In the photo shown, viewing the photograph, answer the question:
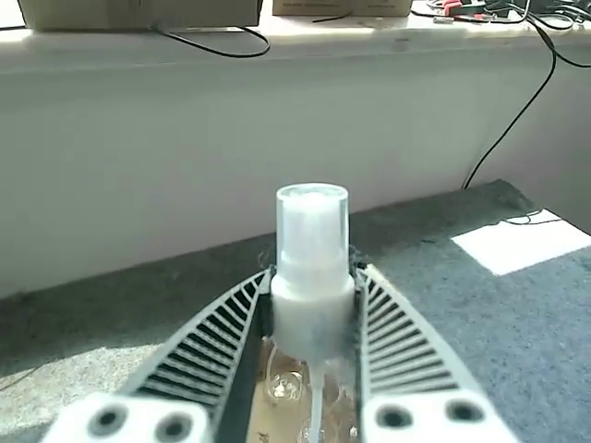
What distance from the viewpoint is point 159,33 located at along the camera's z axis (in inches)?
13.75

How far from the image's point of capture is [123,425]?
0.240 feet

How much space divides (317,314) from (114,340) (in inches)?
14.03

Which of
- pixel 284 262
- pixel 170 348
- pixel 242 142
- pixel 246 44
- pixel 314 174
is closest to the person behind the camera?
pixel 170 348

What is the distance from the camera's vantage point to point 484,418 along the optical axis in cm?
7.3

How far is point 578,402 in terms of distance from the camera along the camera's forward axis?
0.387 m

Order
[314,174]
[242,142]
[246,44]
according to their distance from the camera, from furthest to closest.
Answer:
[314,174], [242,142], [246,44]

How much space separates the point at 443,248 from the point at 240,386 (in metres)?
0.524

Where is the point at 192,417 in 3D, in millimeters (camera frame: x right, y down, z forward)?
(-18, 35, 75)

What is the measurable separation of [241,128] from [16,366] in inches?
12.53

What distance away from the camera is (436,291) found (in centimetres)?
50.1

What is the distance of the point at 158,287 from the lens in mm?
474

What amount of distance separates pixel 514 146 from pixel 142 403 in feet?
2.555

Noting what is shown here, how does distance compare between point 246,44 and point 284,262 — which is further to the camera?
point 246,44

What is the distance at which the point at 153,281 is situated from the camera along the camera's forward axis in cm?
48.0

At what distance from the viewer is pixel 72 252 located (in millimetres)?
454

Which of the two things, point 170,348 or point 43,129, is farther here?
point 43,129

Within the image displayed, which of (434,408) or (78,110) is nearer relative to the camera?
(434,408)

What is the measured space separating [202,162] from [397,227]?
0.980 ft

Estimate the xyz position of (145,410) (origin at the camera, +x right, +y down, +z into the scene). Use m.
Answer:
(-0.027, 0.034, 0.076)

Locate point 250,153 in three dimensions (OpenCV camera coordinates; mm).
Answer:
(-53, -80, 491)

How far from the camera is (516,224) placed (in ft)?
2.088

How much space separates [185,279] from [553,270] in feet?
1.545
